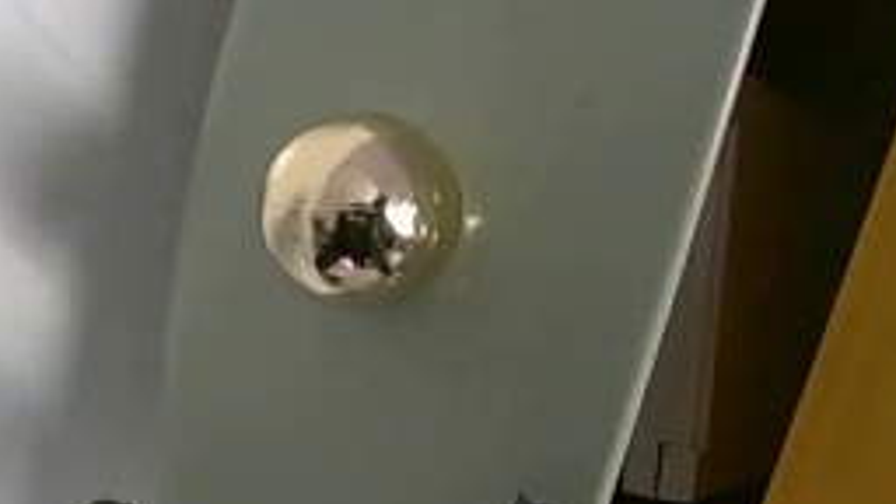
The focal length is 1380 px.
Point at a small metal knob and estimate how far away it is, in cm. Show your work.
Position in the image: (358, 201)
Edge pixels: (264, 208), (460, 208)
Size in pixels = 460 - 264 = 196 px
Physical size ≈ 2.2 cm
Depth = focal length × physical size / size in pixels = 1380 × 2.2 / 196 = 15.5 cm
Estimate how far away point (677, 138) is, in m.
0.135
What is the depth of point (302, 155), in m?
0.153
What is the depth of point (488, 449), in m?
0.152
